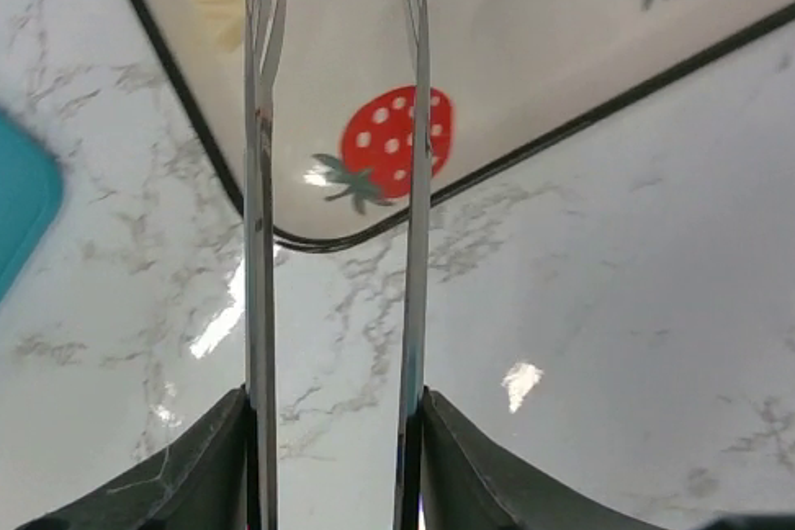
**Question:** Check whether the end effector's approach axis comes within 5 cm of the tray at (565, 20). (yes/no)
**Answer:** no

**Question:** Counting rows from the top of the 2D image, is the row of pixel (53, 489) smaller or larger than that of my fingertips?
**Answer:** larger

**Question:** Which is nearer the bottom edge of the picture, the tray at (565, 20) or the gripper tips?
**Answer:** the gripper tips

